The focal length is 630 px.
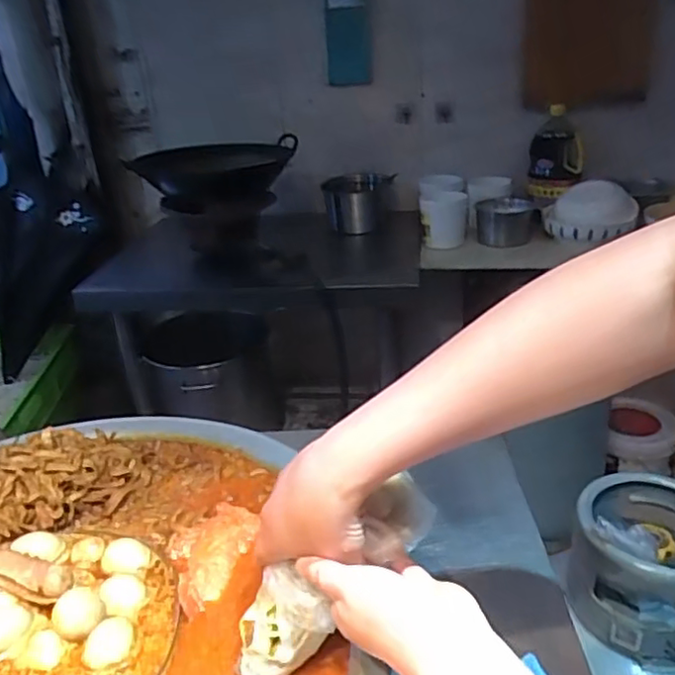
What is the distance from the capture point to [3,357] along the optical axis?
2.17 meters

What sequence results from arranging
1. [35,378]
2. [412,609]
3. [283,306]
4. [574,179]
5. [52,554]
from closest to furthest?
1. [412,609]
2. [52,554]
3. [283,306]
4. [574,179]
5. [35,378]

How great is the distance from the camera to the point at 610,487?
864 mm

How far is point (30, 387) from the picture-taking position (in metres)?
1.98

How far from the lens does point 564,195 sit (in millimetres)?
1679

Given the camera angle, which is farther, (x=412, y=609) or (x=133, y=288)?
(x=133, y=288)

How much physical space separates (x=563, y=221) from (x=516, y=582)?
1.18 m

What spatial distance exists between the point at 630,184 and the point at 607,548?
4.100 feet

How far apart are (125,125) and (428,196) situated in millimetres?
967

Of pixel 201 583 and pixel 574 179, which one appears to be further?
pixel 574 179

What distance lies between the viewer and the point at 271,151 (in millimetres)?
1626

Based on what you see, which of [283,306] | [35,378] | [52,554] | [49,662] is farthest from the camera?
[35,378]

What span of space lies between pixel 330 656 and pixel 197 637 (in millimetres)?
112

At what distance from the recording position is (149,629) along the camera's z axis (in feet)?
1.68

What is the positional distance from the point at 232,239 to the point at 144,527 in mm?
1047

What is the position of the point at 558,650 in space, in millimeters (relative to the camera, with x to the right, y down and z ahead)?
(178, 253, 509)

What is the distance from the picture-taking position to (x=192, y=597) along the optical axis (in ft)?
1.74

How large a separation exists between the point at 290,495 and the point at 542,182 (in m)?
1.54

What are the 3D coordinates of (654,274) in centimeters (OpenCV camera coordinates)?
(15.7, -3.1, 31.2)

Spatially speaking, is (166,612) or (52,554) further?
(52,554)

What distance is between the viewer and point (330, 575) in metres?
0.38

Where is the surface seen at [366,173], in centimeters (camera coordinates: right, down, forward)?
(8.4, -47.4, 182.6)

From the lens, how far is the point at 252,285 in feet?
4.74
